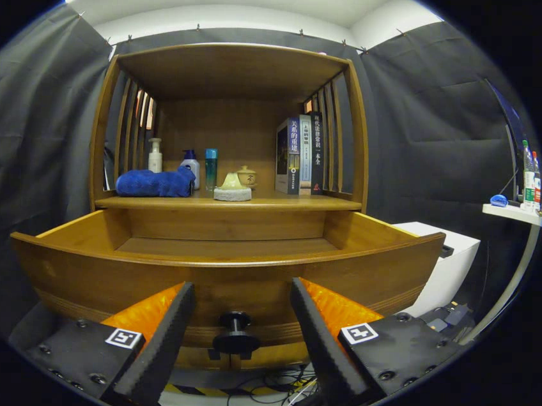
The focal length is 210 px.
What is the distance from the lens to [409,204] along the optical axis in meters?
1.172

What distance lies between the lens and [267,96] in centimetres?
65.1

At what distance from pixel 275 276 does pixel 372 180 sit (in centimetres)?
121.8

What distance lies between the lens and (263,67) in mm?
441

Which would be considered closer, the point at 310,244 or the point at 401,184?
the point at 310,244

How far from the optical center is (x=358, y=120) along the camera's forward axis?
1.294 feet

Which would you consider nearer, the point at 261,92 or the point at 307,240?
the point at 307,240

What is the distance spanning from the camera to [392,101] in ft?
3.503

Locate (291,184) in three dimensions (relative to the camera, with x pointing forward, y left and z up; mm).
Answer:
(582, -60, 59)

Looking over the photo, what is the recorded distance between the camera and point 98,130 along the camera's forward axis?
28.5cm

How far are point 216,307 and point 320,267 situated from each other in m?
0.093

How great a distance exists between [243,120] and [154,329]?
76.7 cm

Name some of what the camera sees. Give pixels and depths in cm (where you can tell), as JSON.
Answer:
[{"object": "wooden cabinet drawer", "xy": [96, 271], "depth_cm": 11.9}, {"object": "countertop", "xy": [273, 203], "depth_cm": 39.5}, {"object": "small white shelf", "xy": [514, 213]}, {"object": "lidded cup", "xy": [246, 176], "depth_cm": 66.6}, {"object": "blue towel", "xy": [154, 184], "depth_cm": 41.3}, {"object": "white box", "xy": [450, 258]}]

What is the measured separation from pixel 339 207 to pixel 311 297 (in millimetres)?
305

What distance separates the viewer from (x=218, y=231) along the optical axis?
46.8 centimetres

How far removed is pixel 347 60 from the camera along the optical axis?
1.228 feet

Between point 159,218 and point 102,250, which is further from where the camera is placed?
point 159,218

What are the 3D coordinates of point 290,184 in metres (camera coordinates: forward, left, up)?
(0.582, -0.056, 0.061)
